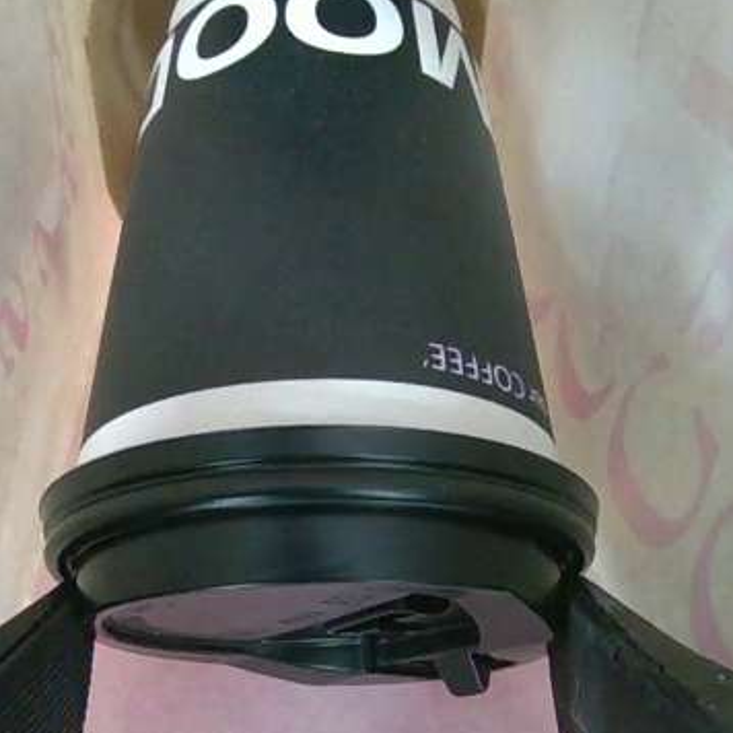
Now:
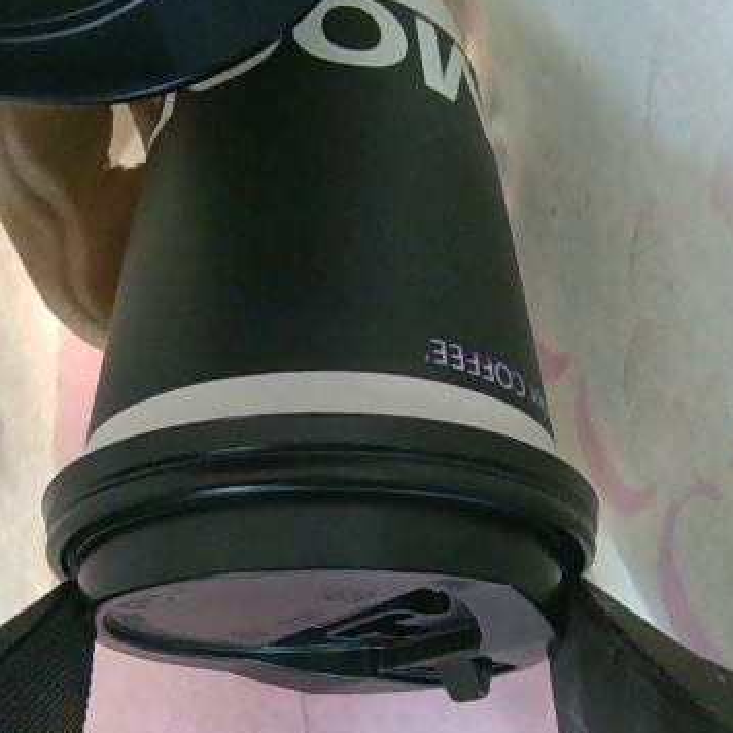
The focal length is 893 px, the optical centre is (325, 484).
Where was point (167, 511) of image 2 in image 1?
moved
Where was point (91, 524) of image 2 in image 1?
on the gripper
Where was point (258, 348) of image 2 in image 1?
moved
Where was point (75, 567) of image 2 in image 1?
on the gripper
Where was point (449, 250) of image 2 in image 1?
moved
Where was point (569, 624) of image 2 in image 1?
on the gripper
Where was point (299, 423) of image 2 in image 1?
moved
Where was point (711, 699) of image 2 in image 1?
on the gripper
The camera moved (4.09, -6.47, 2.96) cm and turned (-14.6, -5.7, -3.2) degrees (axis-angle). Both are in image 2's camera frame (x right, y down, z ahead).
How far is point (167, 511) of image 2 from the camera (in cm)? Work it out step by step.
Match in image 1: it moved, so can't triangulate
Estimated depth ~ 11.4 cm
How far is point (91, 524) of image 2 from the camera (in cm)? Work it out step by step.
Match in image 1: it moves with the camera, so can't triangulate
Estimated depth ~ 11.8 cm
